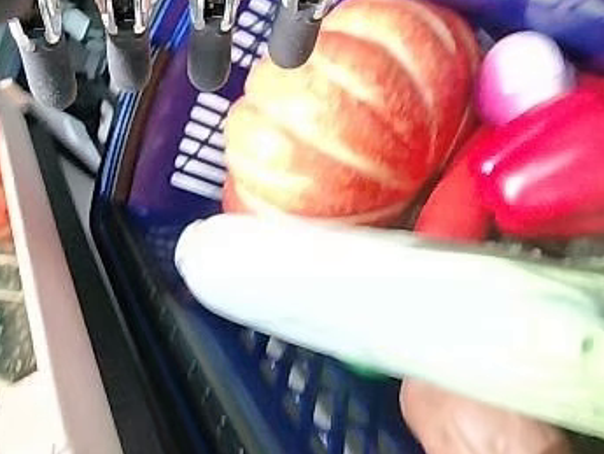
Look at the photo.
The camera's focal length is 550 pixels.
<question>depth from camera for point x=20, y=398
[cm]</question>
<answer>22.6 centimeters</answer>
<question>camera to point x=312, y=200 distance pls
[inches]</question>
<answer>14.3 inches</answer>
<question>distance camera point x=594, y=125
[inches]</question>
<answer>12.1 inches</answer>
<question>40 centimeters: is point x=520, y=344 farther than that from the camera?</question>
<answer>Nope</answer>
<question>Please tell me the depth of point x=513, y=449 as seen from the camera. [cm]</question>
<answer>29.4 centimeters</answer>
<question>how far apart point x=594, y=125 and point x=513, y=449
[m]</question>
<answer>0.160 meters</answer>
